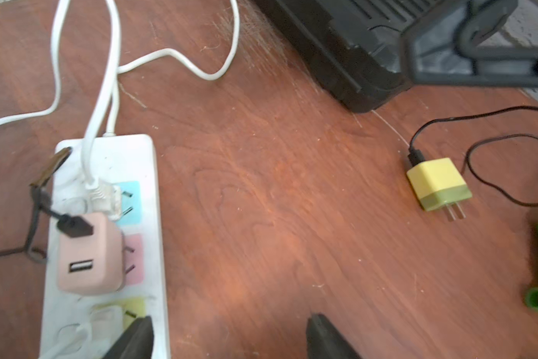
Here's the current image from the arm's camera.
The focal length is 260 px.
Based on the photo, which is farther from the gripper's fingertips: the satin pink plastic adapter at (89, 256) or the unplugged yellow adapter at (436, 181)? unplugged yellow adapter
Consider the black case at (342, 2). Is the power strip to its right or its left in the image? left
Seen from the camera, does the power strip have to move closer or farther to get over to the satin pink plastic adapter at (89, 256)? closer
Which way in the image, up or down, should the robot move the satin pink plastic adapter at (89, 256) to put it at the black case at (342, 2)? up
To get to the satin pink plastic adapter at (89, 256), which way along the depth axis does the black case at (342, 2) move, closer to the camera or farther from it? closer
